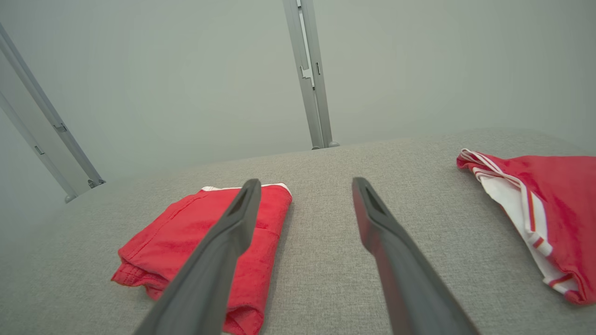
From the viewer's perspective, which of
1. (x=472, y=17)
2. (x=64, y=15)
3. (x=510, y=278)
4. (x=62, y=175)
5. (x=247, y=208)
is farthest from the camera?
(x=62, y=175)

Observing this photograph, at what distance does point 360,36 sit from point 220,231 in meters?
0.716

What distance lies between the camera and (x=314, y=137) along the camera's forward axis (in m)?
0.801

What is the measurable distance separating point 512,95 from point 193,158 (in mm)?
1091

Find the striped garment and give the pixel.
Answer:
(558, 209)

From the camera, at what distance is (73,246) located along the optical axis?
0.346 m

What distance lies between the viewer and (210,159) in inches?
35.14

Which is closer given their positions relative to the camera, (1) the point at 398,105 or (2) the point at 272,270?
(2) the point at 272,270

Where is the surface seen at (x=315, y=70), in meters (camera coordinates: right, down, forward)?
(0.056, -0.291, 0.700)

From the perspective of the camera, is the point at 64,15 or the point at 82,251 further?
the point at 64,15

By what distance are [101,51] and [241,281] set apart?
949 mm

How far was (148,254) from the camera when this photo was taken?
0.738 feet

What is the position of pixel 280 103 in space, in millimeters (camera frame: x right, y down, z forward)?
(-58, -206, 755)

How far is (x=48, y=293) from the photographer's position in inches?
10.81

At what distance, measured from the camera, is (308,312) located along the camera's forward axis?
196mm

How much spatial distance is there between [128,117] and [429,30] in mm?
1039

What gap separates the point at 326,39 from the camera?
657 millimetres

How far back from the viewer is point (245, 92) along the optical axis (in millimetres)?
751
